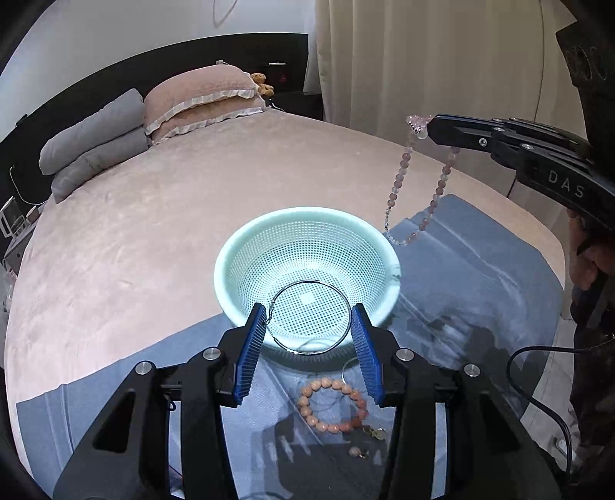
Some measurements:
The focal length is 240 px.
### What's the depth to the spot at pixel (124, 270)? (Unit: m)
Measured from the camera, the spot at pixel (124, 270) is 0.339 m away.

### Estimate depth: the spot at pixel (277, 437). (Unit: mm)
From the lens, the spot at pixel (277, 437) is about 184 mm away.

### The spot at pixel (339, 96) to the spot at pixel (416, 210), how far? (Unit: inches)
As the crow flies, the spot at pixel (339, 96) to the spot at pixel (416, 210) is 51.9 in.

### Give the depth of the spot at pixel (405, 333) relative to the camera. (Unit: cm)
In camera coordinates, the spot at pixel (405, 333) has a depth of 27.0 cm.

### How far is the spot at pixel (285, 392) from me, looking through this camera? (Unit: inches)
From the viewpoint of this photo, the spot at pixel (285, 392) is 8.7 in away.

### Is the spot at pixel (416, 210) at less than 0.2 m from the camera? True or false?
false

